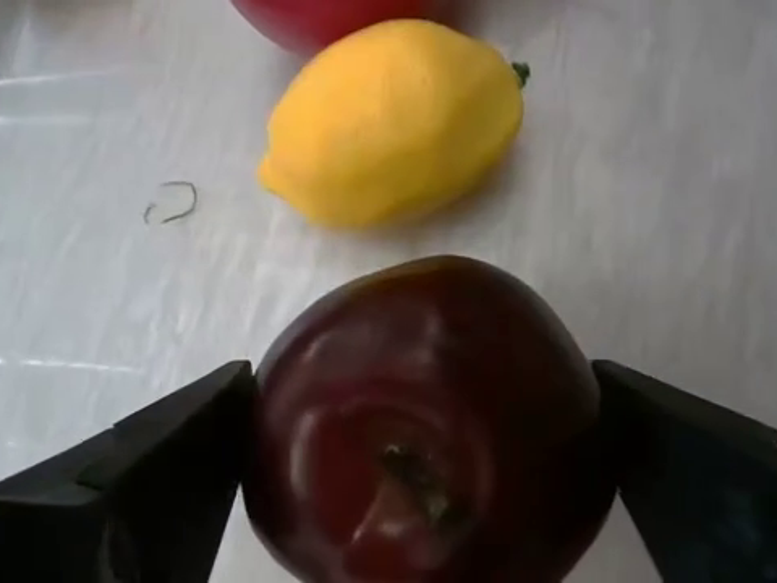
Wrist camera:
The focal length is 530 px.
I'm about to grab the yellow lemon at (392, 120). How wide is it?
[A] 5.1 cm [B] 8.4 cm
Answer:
A
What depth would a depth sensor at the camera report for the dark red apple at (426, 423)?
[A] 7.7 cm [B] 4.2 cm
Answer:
A
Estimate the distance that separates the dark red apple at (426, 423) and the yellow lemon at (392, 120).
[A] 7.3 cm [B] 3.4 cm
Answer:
A
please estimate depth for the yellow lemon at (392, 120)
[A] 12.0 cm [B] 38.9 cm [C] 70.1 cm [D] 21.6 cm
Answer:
A
